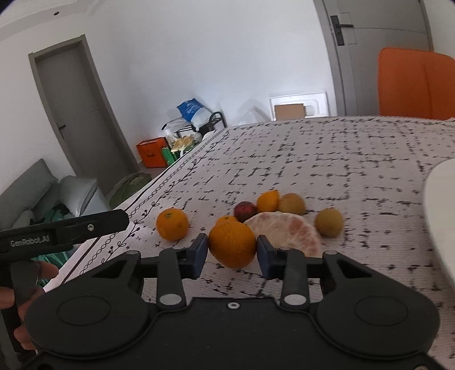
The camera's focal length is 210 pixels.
Input: Looking at the picture, what's the actual width of the red fruit located at <245, 210>?
Output: It's about 24 millimeters across.
Input: How far back from the lens is the red fruit located at <245, 210>?
Output: That's 221 millimeters.
Input: How far does the camera sit from the peeled pomelo wedge?
Output: Approximately 185 millimeters.
